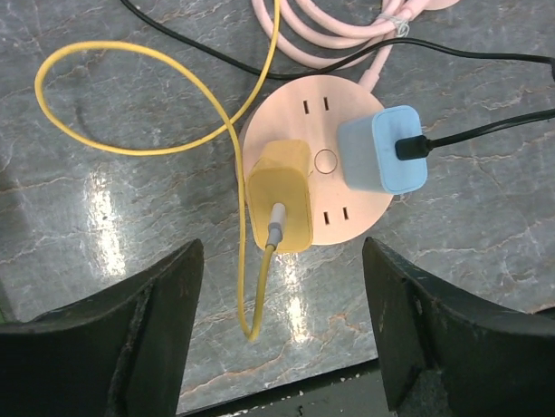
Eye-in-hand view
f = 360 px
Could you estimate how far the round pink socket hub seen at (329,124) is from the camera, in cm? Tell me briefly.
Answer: It's roughly 20.9 centimeters from the lens.
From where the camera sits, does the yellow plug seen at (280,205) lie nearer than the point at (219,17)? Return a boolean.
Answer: True
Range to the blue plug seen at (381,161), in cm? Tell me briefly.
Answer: That's 17.2 centimeters.
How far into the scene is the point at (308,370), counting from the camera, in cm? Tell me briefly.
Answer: Depth: 25.1 centimeters.
